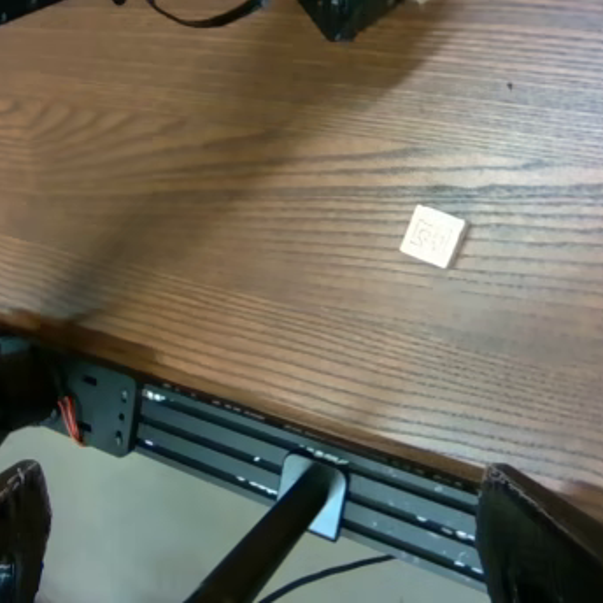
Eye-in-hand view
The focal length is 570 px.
fingertips to the white block along approach axis (centimetres):
25
left or right the white block:
right
